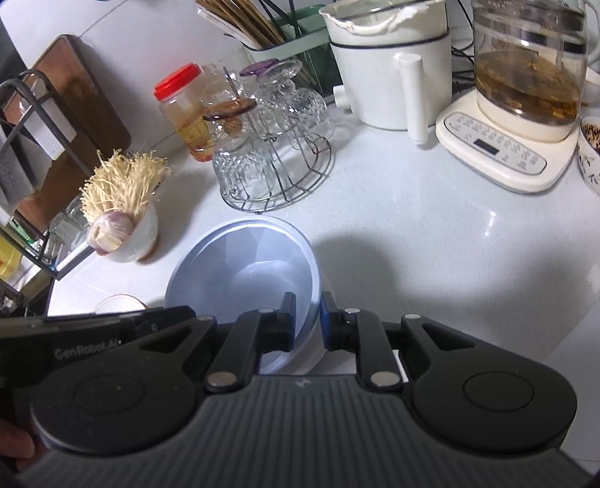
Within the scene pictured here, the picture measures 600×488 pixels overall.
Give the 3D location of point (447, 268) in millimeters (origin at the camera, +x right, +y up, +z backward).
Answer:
(132, -33, -231)

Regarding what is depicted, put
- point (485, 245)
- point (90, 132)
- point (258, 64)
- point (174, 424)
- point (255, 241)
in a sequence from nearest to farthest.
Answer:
1. point (174, 424)
2. point (255, 241)
3. point (485, 245)
4. point (258, 64)
5. point (90, 132)

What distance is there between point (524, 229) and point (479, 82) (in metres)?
0.192

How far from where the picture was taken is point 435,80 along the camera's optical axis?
11.41 inches

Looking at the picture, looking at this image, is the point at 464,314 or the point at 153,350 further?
the point at 464,314

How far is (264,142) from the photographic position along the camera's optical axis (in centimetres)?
29.6

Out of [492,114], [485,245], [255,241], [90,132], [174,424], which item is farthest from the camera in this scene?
[90,132]

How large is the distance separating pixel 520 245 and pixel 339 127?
31.0cm

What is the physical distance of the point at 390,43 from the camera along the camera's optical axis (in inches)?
10.03

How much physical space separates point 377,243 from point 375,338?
0.204m

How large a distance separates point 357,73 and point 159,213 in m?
0.384

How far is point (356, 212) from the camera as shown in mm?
303

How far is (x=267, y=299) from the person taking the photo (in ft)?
0.640

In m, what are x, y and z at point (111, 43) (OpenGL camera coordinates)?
(-0.361, 0.355, -0.333)

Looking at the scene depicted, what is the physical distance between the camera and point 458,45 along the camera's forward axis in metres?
0.493

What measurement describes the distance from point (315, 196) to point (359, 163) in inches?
2.90

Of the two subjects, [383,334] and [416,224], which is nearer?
[383,334]

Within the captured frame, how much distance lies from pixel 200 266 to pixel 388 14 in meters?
0.316

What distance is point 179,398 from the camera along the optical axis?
1.82 inches

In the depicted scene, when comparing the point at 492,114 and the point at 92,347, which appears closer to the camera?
the point at 92,347

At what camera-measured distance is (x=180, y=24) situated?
365 mm

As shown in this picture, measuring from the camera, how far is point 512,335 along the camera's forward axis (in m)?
0.174

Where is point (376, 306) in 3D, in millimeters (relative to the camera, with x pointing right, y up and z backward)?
(63, -65, -235)
